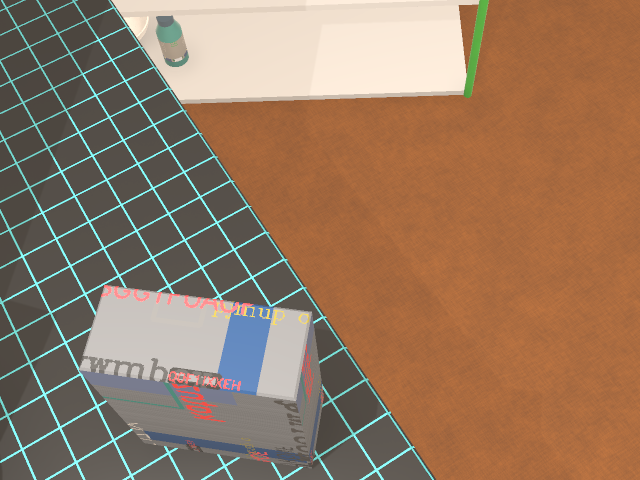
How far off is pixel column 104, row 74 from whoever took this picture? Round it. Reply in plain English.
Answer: From the viewpoint of this photo, pixel column 104, row 74 is 44cm away.
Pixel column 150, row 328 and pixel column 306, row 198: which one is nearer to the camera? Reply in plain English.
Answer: Of the two, pixel column 150, row 328 and pixel column 306, row 198, the one nearest the camera is pixel column 150, row 328.
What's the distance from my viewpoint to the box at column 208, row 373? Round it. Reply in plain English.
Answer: The range from the camera to the box at column 208, row 373 is 26cm.
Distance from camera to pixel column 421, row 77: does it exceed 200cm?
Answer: No.
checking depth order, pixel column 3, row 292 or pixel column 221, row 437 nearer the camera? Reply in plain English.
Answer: Looking at pixel column 3, row 292 and pixel column 221, row 437, what sits nearer the lens is pixel column 221, row 437.
